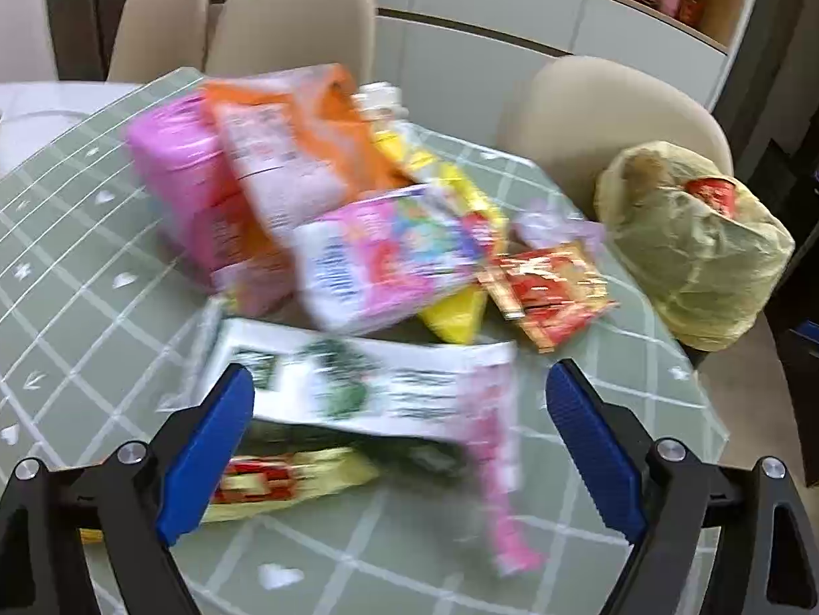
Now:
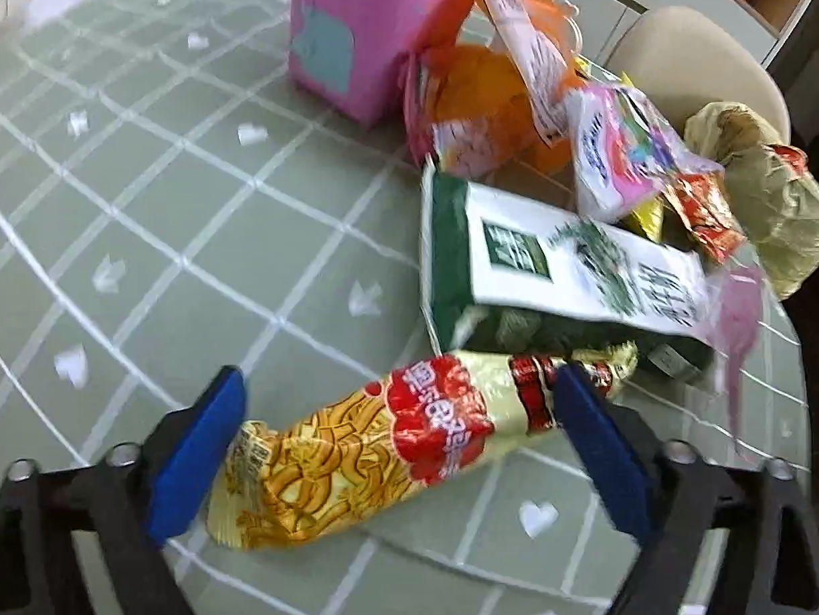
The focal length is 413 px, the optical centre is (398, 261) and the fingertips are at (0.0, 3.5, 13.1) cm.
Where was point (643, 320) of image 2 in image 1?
[366, 424]
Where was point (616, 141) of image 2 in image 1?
[379, 253]
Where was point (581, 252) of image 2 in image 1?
[328, 363]
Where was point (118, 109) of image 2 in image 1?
[48, 261]
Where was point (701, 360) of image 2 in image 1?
[463, 458]
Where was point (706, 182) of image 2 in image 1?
[559, 254]
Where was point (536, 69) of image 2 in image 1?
[281, 211]
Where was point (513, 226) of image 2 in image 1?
[262, 348]
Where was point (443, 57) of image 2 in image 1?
[234, 207]
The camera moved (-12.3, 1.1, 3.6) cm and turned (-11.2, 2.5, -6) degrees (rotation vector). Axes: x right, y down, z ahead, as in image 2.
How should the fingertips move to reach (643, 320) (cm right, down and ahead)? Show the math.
In image 1: (366, 424)
Lens distortion: too large to triangulate
Estimated depth ≈ 13.9 cm
Right of the camera ≈ 9.5 cm
Down from the camera ≈ 2.3 cm
From the fingertips = (right, down, depth) − fingertips = (9.5, 2.3, 13.9) − (0.0, 3.5, 13.1) = (9.5, -1.2, 0.8) cm
Between the fingers? no
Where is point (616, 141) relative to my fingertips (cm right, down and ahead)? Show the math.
In image 1: (379, 253)
Lens distortion: too large to triangulate
Estimated depth ≈ 17.7 cm
Right of the camera ≈ 10.8 cm
Down from the camera ≈ -5.9 cm
From the fingertips = (right, down, depth) − fingertips = (10.8, -5.9, 17.7) − (0.0, 3.5, 13.1) = (10.8, -9.4, 4.6) cm
Between the fingers? no
